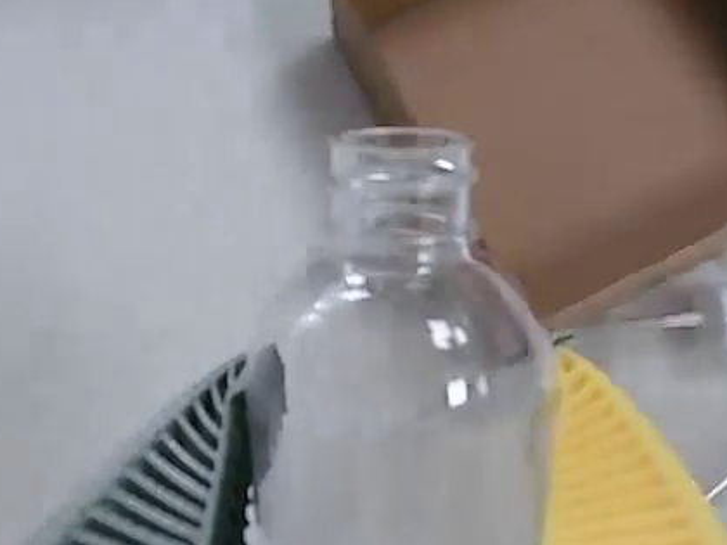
Q1. What's the range from the camera to the spot at x=392, y=523? Round it. Reply in plain English.
A1. 12 centimetres from the camera.

Q2. distance camera the spot at x=513, y=250
Round it. Reply in plain English.
A2. 29 centimetres.

Q3. Any idea how far the spot at x=28, y=282 is from the spot at x=392, y=523? Round it. Reply in plain English.
A3. Looks like 22 centimetres.

